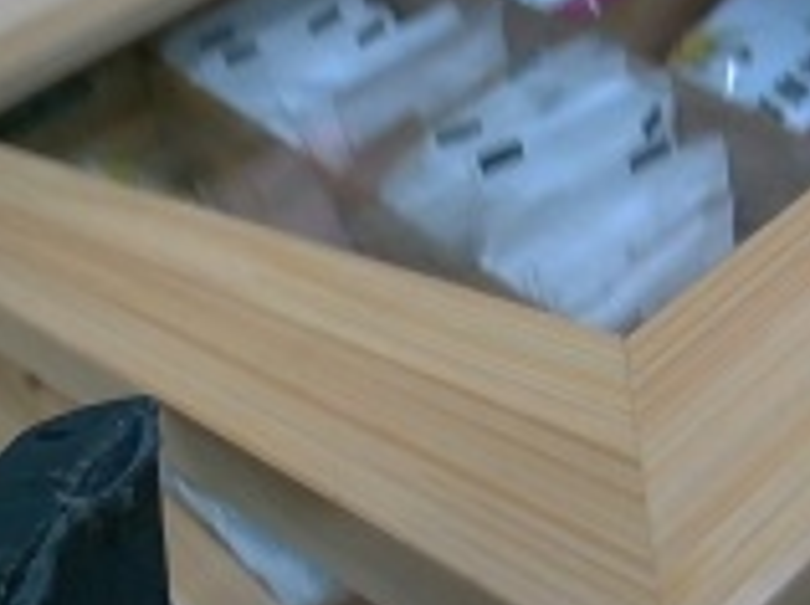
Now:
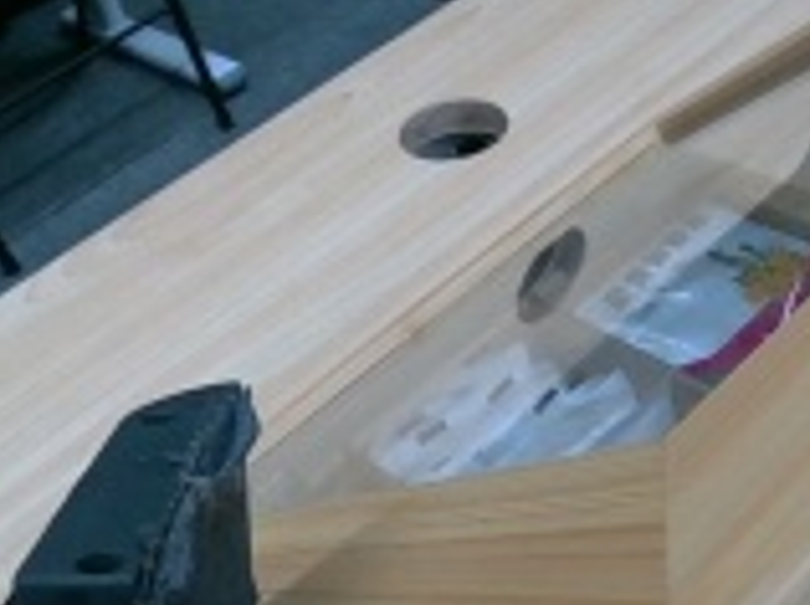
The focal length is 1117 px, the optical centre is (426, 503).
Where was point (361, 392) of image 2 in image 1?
out of view
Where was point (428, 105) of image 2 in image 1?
out of view
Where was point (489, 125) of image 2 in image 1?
out of view
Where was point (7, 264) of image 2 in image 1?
out of view
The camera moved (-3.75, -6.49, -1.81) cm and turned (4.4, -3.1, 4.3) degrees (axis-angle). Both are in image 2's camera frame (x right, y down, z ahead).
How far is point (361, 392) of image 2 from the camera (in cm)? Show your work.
Same point in image 1: out of view, so can't triangulate
Depth by eye ≈ 28.8 cm
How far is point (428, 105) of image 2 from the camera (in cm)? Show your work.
Same point in image 1: out of view, so can't triangulate
Depth by eye ≈ 52.0 cm
